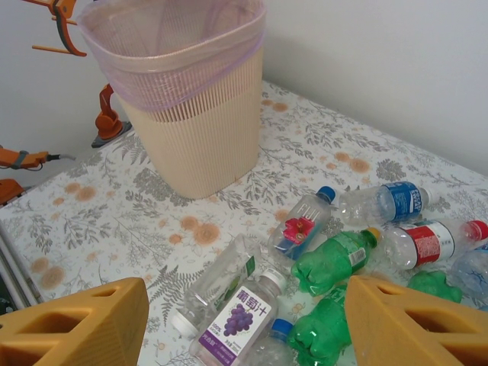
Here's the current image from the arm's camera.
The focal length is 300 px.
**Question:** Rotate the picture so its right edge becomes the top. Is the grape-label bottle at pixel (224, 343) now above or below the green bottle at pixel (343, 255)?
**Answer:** Below

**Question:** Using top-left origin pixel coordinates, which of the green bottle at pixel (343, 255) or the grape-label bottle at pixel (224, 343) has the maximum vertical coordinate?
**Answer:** The grape-label bottle

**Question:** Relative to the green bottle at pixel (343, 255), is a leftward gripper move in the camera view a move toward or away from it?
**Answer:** Away from

